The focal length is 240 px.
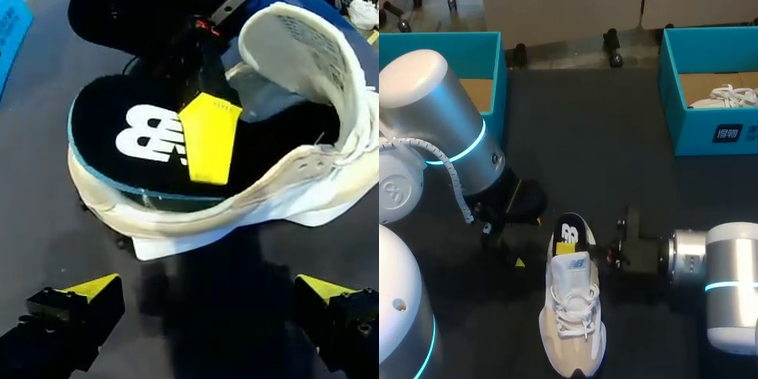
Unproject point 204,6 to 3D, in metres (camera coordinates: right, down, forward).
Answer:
(0.007, -0.115, 0.119)

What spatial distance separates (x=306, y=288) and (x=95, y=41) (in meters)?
0.191

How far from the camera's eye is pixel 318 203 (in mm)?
154

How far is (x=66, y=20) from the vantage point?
1.223ft

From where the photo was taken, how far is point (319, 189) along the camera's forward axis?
0.484 feet

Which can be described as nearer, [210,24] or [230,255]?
[210,24]

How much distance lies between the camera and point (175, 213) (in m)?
0.124

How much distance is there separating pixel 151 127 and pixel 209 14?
88 millimetres

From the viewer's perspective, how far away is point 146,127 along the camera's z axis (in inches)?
4.03

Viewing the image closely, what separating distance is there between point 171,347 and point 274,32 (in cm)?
23.5

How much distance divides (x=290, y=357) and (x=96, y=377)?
7.26 inches

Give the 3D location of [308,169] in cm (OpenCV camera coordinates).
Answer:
(5.8, -1.0, 10.7)

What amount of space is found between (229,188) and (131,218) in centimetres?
5.2

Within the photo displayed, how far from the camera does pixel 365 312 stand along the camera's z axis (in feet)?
0.193

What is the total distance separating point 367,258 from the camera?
0.573ft

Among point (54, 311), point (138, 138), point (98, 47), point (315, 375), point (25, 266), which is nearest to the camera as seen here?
point (54, 311)

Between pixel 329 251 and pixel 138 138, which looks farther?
pixel 329 251

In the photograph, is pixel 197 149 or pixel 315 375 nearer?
pixel 197 149

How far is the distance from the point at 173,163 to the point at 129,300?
0.148m

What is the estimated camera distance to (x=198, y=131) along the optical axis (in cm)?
10.6

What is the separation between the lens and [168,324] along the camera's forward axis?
183 mm

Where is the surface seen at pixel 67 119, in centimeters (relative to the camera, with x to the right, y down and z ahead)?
(-15.5, -8.8, 26.7)

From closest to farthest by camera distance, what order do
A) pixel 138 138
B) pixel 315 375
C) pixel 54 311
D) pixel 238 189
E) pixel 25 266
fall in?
pixel 54 311 → pixel 138 138 → pixel 238 189 → pixel 315 375 → pixel 25 266
